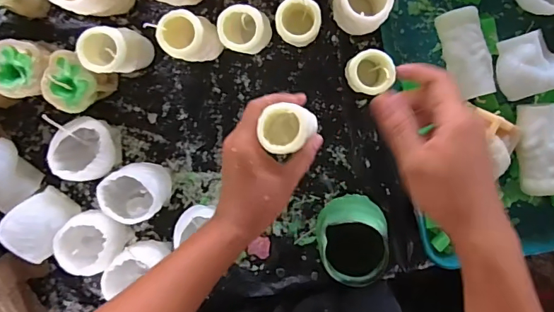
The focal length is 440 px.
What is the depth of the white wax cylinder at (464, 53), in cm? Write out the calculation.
Edges: (453, 9), (479, 96)
Real size ≈ 11.9 cm
Apparent size = √((479 - 453)² + (96 - 9)²) = 91 px
Depth = focal length · real size / apparent size = 440 · 11.9 / 91 = 57.5 cm
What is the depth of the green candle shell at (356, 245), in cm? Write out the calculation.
Edges: (352, 194), (352, 286)
Real size ≈ 11.6 cm
Apparent size = 286 - 194 = 92 px
Depth = focal length · real size / apparent size = 440 · 11.6 / 92 = 55.5 cm
